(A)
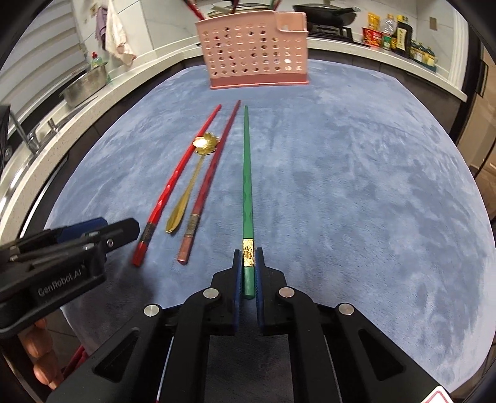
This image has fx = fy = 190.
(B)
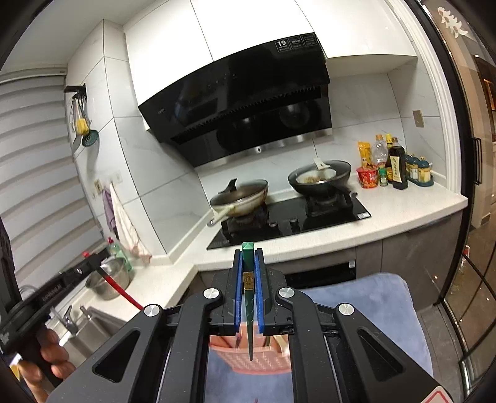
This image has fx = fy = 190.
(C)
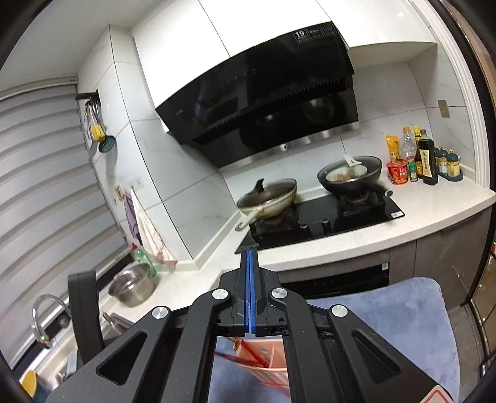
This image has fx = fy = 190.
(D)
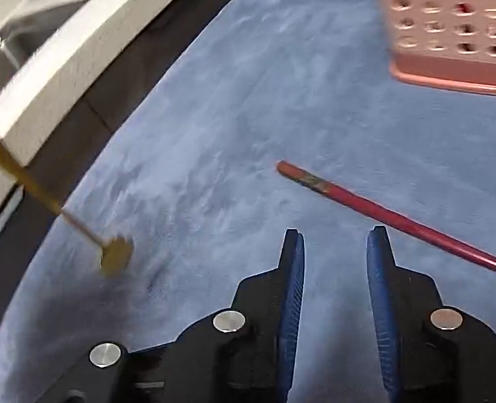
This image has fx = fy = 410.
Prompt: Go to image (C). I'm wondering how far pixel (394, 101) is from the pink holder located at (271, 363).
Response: 130 cm

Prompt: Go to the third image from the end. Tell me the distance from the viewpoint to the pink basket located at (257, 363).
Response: 30 cm

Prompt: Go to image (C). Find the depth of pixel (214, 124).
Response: 82 cm

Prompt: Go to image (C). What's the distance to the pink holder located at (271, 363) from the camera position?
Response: 28 cm

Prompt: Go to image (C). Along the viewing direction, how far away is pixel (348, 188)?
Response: 71 cm

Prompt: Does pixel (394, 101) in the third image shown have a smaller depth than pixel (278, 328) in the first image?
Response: no

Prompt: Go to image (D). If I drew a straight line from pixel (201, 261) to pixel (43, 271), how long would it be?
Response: 16 cm

